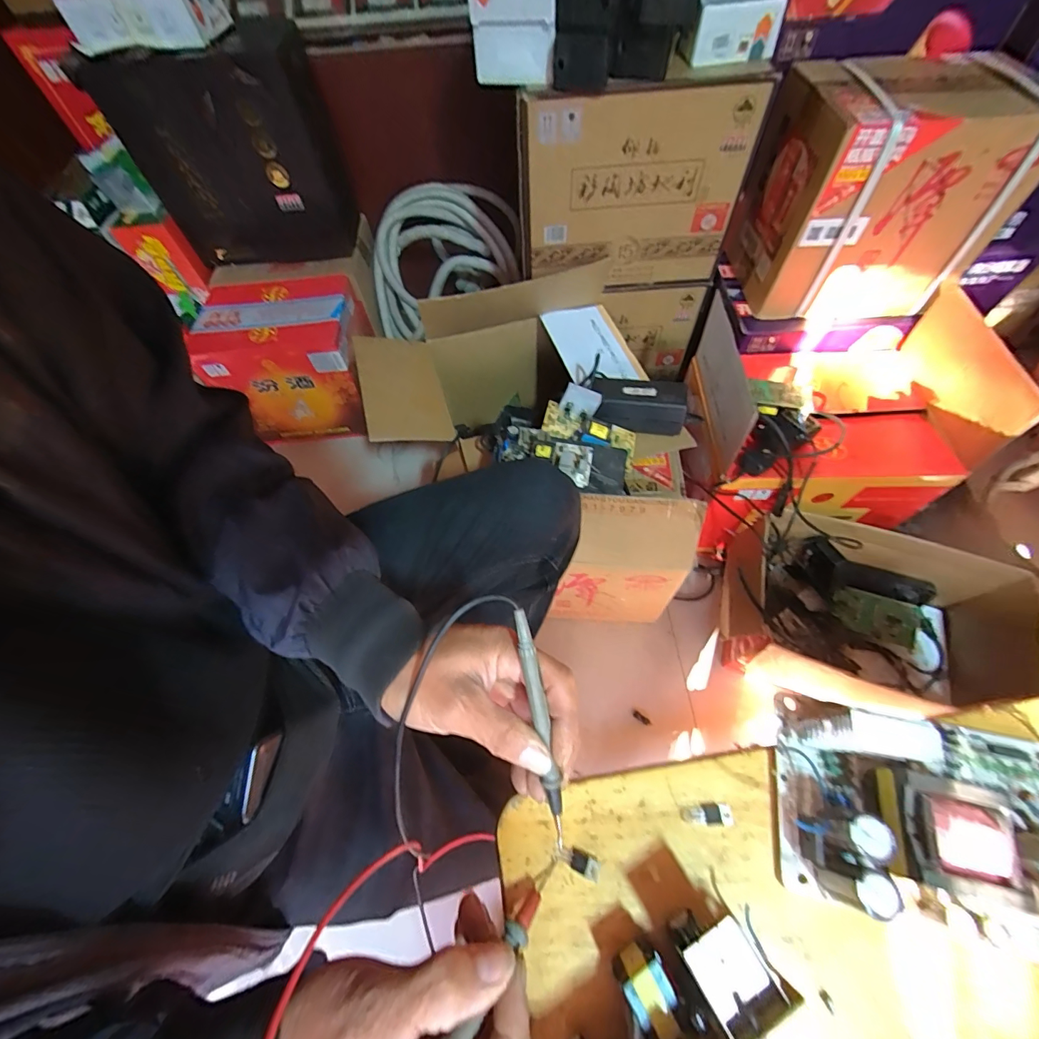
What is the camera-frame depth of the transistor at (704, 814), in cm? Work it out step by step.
Opposite edges: (681, 813), (733, 816)
Physical size parallel to the image plane ≈ 3.2 cm
Apparent size = √((733 - 681)² + (816 - 813)²) = 52 px
Focal length ≈ 440 px
Depth = focal length × physical size / apparent size = 440 × 3.2 / 52 = 27.1 cm
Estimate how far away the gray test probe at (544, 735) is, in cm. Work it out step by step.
Opposite edges: (518, 608), (562, 850)
Physical size parallel to the image plane ≈ 14.8 cm
Apparent size = √((562 - 518)² + (850 - 608)²) = 246 px
Depth = focal length × physical size / apparent size = 440 × 14.8 / 246 = 26.5 cm
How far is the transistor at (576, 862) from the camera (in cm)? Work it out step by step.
Opposite edges: (555, 852), (597, 879)
Physical size parallel to the image plane ≈ 3.0 cm
Apparent size = √((597 - 555)² + (879 - 852)²) = 50 px
Depth = focal length × physical size / apparent size = 440 × 3.0 / 50 = 26.4 cm
